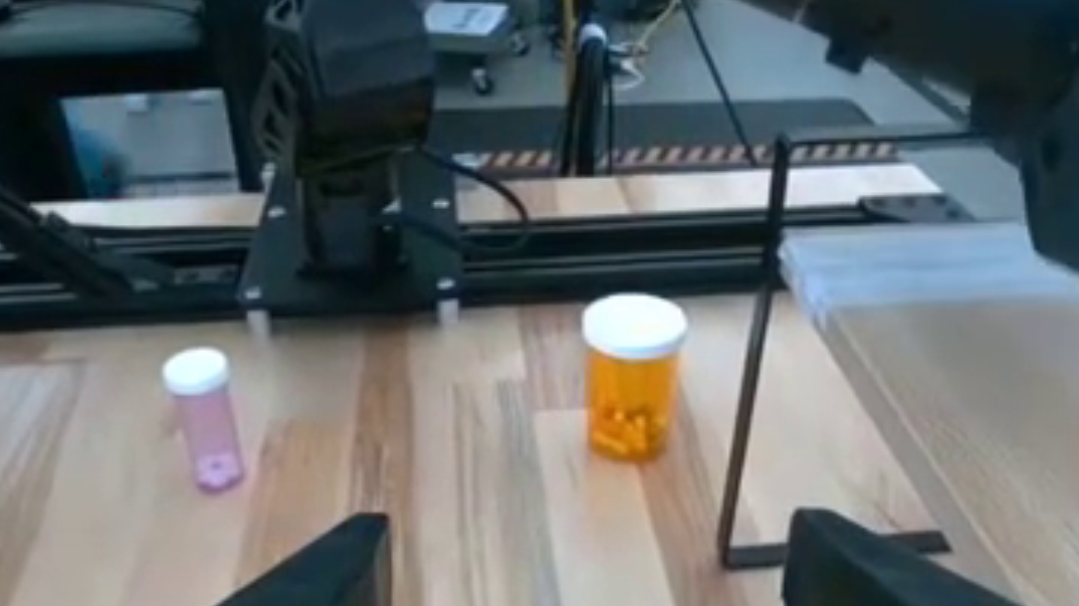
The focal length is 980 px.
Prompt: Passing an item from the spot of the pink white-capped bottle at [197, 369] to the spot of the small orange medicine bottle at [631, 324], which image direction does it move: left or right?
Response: right

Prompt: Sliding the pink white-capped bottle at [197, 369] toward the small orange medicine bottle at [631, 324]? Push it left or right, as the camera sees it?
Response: right

